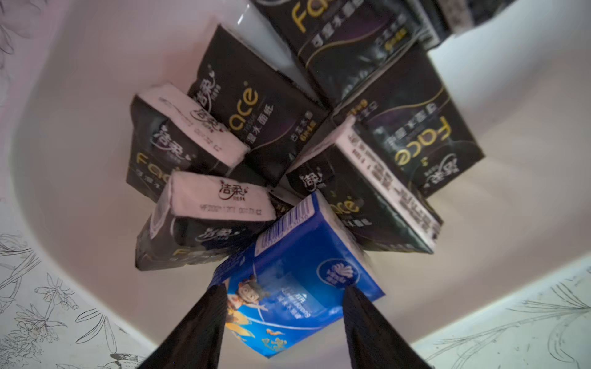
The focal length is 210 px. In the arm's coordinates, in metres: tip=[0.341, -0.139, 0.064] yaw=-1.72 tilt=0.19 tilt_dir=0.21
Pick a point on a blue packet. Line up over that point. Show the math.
Blue packet: pixel (286, 279)
Where the gripper would land: (285, 298)
Offset right in the image ≈ 0.000 m
Offset up in the image ≈ 0.011 m
Image right, in the arm's axes = (cos(yaw), sin(yaw)) = (cos(-1.72), sin(-1.72)) = (-0.149, -0.989)
Image up, in the arm's axes = (-sin(yaw), cos(yaw)) = (0.989, -0.149)
Move = offset right × image right + offset up × image up = 0.000 × (-0.149, -0.989) + 0.011 × (0.989, -0.149) = (0.011, -0.002) m
Target = tip + move = (0.341, -0.139) + (0.011, -0.002) = (0.352, -0.141) m
Length of the move = √(0.011² + (-0.002)²) = 0.011 m
Lined up before the move (within 0.02 m)? 0.011 < 0.02, so yes
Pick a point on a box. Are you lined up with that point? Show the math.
Box: pixel (249, 96)
Where the gripper would land: (285, 298)
Offset right in the image ≈ -0.019 m
Offset up in the image ≈ 0.083 m
Image right, in the arm's axes = (cos(yaw), sin(yaw)) = (cos(-1.72), sin(-1.72)) = (-0.149, -0.989)
Image up, in the arm's axes = (-sin(yaw), cos(yaw)) = (0.989, -0.149)
Move = offset right × image right + offset up × image up = -0.019 × (-0.149, -0.989) + 0.083 × (0.989, -0.149) = (0.085, 0.006) m
Target = tip + move = (0.341, -0.139) + (0.085, 0.006) = (0.426, -0.133) m
Length of the move = √(0.085² + 0.006²) = 0.085 m
Lined up (within 0.02 m)? 0.085 ≥ 0.02, so no
